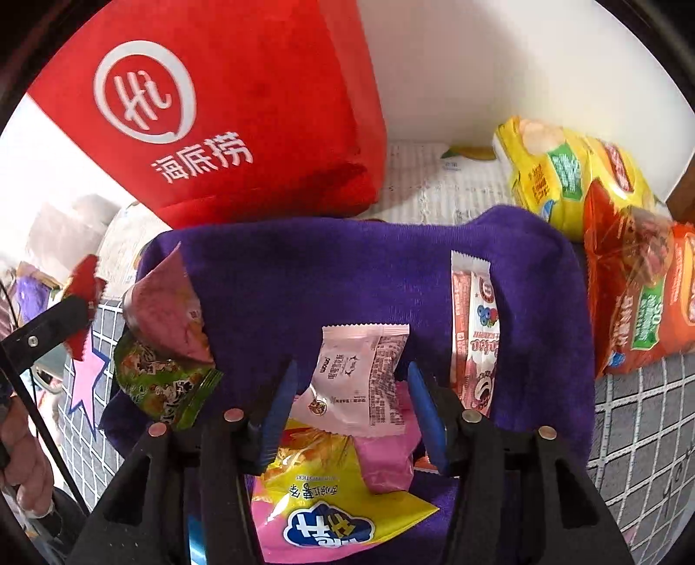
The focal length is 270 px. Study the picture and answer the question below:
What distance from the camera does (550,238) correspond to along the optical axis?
0.394 ft

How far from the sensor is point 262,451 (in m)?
0.066

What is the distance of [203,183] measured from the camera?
166mm

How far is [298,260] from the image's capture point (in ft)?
0.575

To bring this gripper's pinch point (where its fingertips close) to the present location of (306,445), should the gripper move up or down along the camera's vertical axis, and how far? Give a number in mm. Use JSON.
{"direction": "down", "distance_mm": 26}

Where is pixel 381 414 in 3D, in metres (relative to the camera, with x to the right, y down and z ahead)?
(0.012, 0.052, 0.108)

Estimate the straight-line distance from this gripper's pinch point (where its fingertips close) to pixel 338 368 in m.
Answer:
0.008

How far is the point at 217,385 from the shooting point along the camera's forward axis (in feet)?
0.557

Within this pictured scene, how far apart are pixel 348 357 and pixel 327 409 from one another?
31 millimetres

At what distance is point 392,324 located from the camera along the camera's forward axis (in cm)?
15.9

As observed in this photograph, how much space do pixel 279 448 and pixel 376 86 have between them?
264 millimetres

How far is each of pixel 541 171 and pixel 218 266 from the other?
252 mm

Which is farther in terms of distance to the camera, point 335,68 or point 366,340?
point 366,340

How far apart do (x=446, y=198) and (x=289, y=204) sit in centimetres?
12.3

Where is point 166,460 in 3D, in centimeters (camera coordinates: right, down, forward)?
(-5.2, 4.6, 5.0)

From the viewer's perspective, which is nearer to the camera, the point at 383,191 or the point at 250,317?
the point at 250,317

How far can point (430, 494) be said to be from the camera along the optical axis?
118 millimetres

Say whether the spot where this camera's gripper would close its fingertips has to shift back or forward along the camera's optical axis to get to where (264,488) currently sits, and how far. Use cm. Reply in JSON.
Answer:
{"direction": "back", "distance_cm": 4.2}

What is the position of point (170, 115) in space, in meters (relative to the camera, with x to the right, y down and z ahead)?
(-0.106, -0.105, 0.101)

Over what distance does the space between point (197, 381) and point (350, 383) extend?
11.5 cm

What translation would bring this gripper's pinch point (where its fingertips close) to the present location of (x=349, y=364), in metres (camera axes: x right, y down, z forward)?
(-0.003, -0.002, 0.000)

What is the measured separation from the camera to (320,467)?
90 millimetres

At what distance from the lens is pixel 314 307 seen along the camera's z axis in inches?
6.85

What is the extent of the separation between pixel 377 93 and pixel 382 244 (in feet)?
0.493

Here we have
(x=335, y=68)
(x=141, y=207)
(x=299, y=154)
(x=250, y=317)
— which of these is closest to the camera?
(x=335, y=68)

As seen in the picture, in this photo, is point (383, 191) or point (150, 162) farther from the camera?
point (383, 191)

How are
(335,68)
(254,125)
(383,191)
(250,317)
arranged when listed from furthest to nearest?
(383,191) > (250,317) > (254,125) > (335,68)
